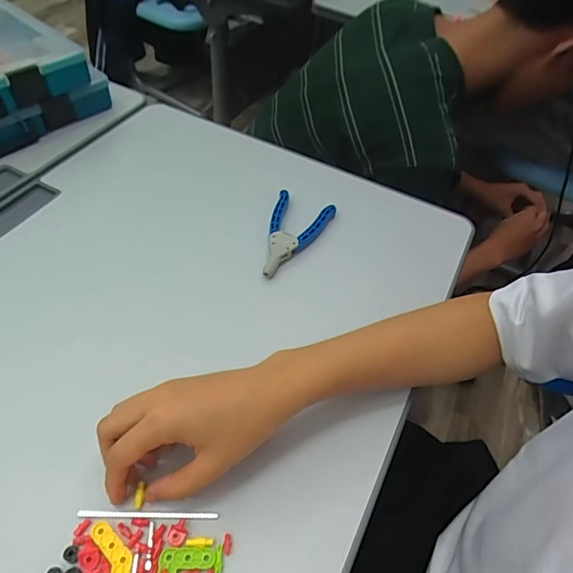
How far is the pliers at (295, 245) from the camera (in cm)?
49.6
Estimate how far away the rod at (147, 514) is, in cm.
32.3
